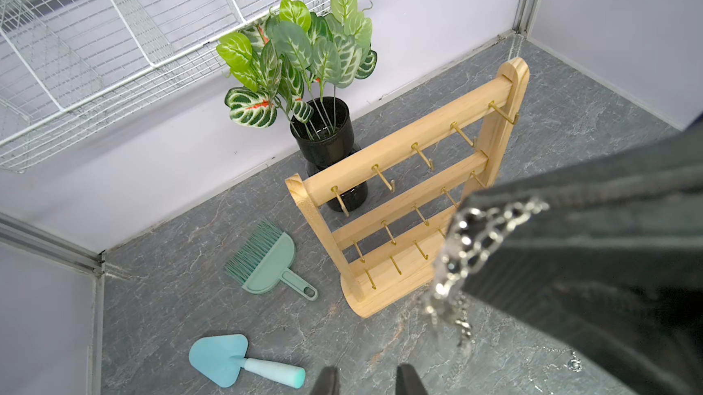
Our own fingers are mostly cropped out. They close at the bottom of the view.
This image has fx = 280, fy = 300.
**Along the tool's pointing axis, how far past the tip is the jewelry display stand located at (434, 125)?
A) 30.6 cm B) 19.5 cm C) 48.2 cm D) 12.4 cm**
B)

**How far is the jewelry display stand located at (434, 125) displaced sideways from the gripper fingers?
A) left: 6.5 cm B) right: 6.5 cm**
B)

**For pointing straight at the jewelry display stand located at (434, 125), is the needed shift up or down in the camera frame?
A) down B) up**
B)

